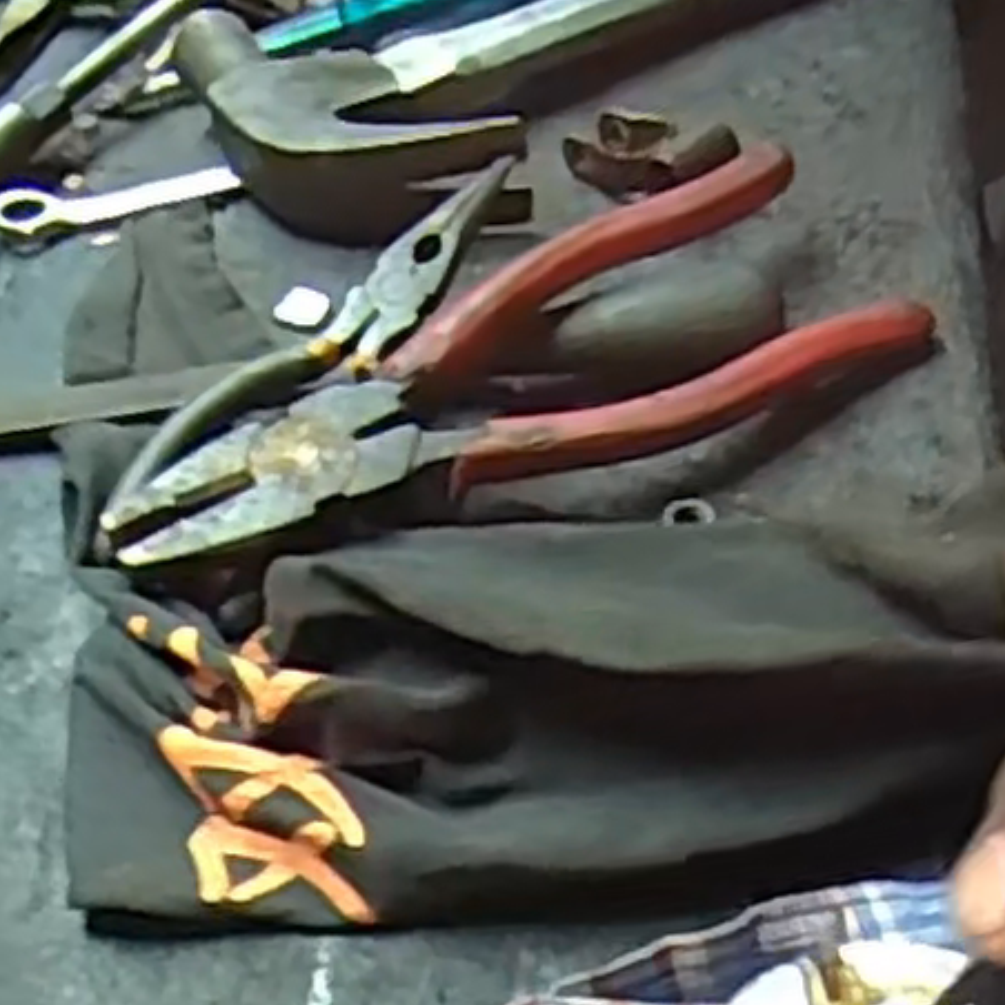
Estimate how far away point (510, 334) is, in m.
0.348
